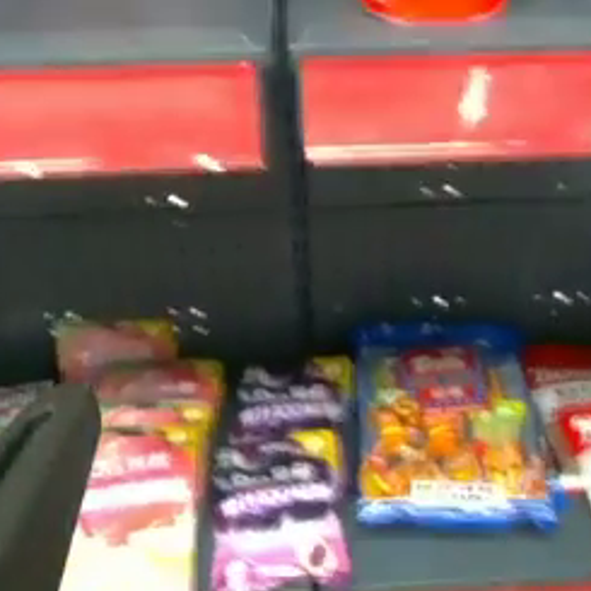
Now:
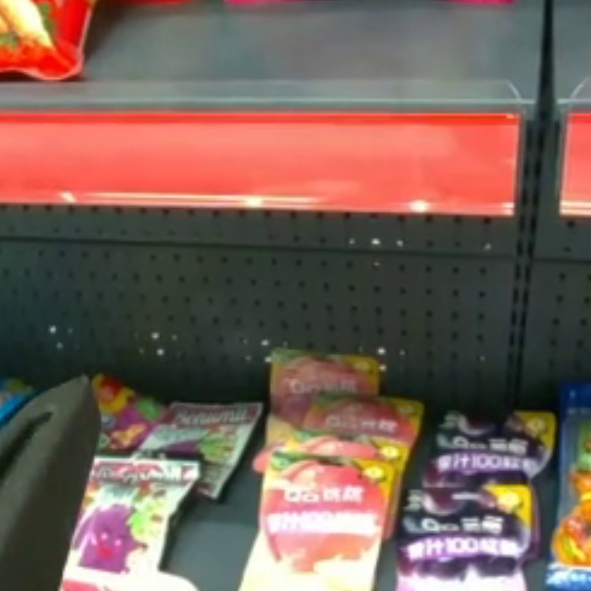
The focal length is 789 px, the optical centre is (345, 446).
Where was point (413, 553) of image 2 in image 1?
[227, 510]
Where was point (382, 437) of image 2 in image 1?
[183, 400]
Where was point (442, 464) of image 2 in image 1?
[246, 418]
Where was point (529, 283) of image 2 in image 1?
[308, 232]
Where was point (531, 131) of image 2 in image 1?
[273, 78]
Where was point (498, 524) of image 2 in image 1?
[307, 470]
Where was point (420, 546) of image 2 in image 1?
[234, 502]
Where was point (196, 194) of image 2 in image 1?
out of view
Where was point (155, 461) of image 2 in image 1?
out of view
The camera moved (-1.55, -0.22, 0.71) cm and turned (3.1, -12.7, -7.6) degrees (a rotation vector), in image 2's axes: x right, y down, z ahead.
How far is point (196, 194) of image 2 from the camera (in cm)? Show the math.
In image 1: out of view, so can't triangulate
Depth by eye ≈ 34.4 cm
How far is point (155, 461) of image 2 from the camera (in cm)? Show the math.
In image 1: out of view, so can't triangulate
Depth by eye ≈ 72.2 cm
